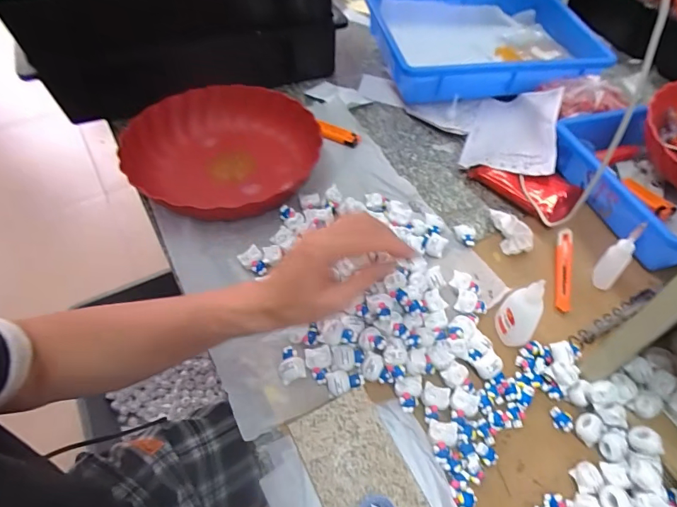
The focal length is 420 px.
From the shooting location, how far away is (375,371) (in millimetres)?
389

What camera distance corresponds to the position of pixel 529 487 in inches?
12.87

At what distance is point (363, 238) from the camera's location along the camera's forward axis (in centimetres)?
31.7

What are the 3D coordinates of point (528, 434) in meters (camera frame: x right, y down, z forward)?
(0.177, 0.168, 0.358)

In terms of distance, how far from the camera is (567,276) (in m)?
0.458

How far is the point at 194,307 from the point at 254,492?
1.081ft

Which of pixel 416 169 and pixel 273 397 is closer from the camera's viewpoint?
pixel 273 397

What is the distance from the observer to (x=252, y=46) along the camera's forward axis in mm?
682

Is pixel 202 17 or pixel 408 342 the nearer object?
pixel 408 342

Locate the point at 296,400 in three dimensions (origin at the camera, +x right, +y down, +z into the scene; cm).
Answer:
(-3.8, 13.9, 38.7)

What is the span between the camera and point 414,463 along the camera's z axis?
34.5cm

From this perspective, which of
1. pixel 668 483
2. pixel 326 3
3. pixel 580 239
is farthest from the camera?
pixel 326 3

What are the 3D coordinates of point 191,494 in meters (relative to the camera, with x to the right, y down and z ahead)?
(-0.167, 0.278, 0.479)

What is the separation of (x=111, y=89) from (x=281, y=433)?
53.3cm

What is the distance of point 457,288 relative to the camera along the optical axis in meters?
0.442

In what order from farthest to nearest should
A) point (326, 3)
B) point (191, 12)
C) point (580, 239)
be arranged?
point (326, 3), point (191, 12), point (580, 239)

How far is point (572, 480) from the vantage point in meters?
0.327

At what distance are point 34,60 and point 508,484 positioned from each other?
0.740 meters

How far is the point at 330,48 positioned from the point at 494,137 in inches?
12.05

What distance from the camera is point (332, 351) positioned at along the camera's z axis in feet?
1.316

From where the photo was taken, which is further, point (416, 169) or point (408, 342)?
point (416, 169)

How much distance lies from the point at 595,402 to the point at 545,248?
198 millimetres

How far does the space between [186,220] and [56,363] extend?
22.5 cm
